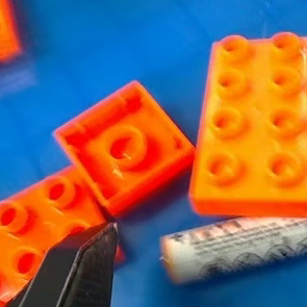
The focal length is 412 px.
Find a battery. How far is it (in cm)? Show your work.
Location: (251, 240)
Endpoints: (246, 217), (258, 266)
Size in the image = √((258 − 246)² + (266 − 217)²) = 50 px
Actual size ≈ 1.3 cm
Depth = focal length × actual size ÷ size in the image = 412 × 1.3 ÷ 50 = 10.7 cm
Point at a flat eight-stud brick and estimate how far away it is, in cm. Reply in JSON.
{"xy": [255, 122], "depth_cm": 11.8}
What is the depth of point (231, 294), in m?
0.113
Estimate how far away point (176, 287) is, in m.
0.115
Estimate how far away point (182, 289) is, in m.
0.115
